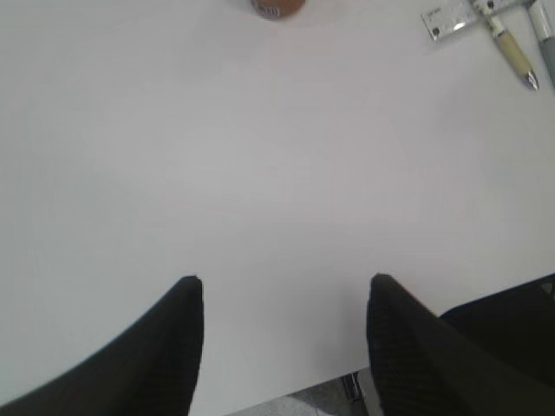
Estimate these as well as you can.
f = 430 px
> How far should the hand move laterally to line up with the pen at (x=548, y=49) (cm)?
right by 22.0
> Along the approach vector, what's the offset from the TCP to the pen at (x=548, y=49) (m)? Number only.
0.275
